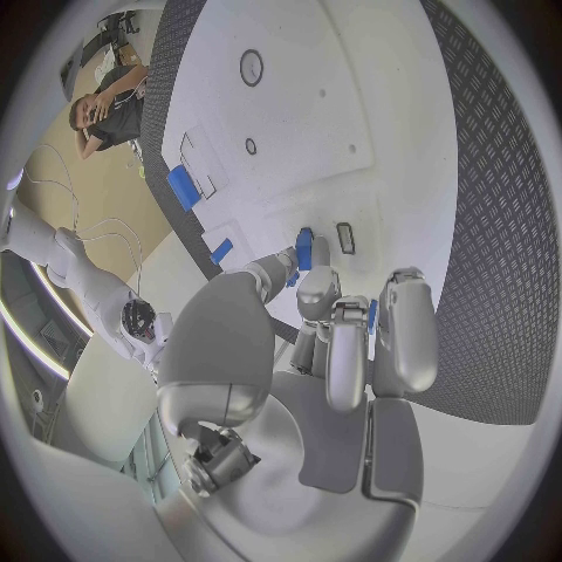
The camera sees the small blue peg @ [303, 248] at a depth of 13.0 cm.
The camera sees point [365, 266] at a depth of 12.0 cm.
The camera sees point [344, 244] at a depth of 12.1 cm.
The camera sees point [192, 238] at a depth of 43.5 cm.
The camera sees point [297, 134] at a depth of 8.9 cm.
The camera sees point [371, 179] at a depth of 8.5 cm.
